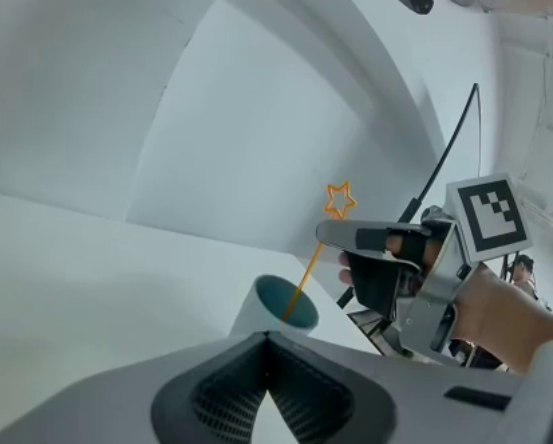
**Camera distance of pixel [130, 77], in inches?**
Around 9.5 inches

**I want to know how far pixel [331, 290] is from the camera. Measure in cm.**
Around 136.2 centimeters

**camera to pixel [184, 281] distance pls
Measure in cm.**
Around 30.9 centimeters

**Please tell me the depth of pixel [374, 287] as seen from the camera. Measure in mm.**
Around 194 millimeters

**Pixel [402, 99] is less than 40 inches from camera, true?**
Yes

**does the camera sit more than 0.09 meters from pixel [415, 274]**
Yes

